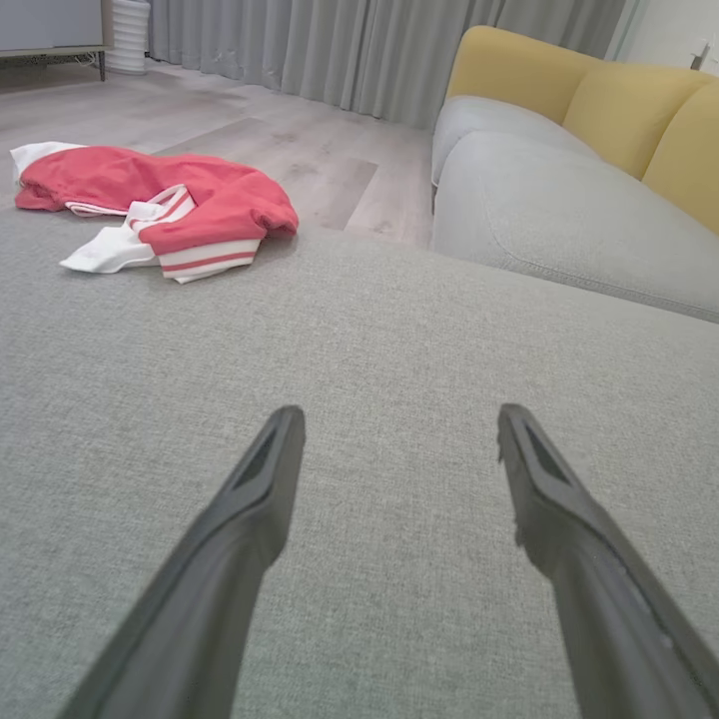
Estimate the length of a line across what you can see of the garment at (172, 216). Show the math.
Real size ~ 22.1 cm
Opposite edges: (16, 201), (295, 229)
Apparent size = sqrt((295 - 16)**2 + (229 - 201)**2) = 280 px
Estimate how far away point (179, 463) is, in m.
0.20
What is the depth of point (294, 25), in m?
3.18
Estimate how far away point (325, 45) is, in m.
3.23
